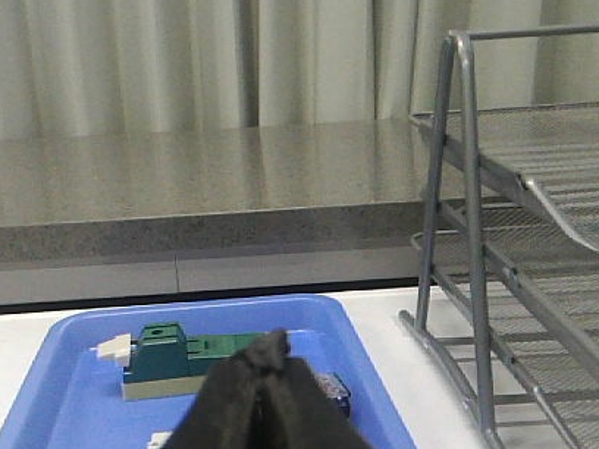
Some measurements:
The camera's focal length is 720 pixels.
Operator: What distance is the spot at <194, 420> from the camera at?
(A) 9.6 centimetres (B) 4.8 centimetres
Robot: A
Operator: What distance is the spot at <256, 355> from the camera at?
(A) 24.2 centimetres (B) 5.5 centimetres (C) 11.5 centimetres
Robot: C
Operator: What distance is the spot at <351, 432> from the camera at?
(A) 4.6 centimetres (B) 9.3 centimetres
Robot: B
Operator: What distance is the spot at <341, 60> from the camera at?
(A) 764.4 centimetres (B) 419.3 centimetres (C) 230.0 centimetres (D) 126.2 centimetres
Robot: D
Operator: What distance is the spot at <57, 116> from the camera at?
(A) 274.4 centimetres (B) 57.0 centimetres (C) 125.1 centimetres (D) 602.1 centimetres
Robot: C
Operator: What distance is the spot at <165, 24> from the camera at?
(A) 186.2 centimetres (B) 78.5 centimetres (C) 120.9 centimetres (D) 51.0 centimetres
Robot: C
